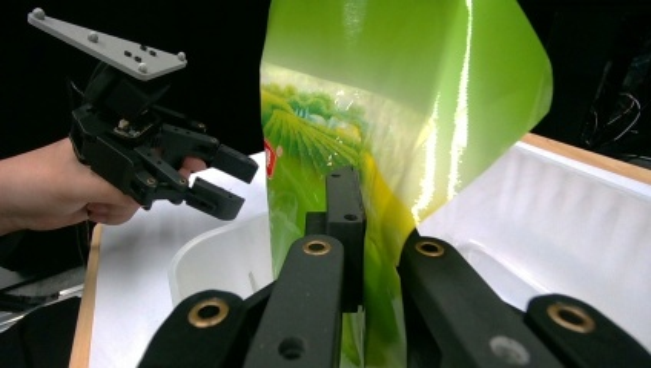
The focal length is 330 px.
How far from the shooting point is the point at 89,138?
227 millimetres

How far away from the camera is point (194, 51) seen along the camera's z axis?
35.07 inches

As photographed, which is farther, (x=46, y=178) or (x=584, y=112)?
(x=584, y=112)

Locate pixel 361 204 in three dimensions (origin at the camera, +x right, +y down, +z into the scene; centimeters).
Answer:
(1.0, 0.6, 8.9)

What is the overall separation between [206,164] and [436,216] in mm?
206

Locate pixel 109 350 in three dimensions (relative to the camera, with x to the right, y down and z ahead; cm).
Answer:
(-15.3, 11.9, 23.6)

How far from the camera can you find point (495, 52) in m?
0.065

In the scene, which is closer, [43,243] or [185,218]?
[185,218]

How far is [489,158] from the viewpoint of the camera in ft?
0.218

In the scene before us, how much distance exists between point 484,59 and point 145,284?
12.27 inches

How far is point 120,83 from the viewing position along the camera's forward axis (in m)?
0.223

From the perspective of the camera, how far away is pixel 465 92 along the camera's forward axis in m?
0.065

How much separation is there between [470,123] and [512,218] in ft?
0.698

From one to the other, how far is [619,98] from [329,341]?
1916 mm

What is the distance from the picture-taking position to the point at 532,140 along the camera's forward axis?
18.07 inches

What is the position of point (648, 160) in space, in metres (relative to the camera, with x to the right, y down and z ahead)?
(1.433, -0.104, 1.469)

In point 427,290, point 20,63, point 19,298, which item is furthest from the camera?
point 19,298

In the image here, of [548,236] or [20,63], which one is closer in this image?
[548,236]

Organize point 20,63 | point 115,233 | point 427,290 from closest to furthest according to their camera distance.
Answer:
point 427,290
point 115,233
point 20,63

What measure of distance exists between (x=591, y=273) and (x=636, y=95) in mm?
1759

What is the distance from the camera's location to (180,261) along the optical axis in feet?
0.556

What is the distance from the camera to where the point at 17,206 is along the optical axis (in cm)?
25.3

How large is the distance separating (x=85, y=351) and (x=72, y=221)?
10.8cm
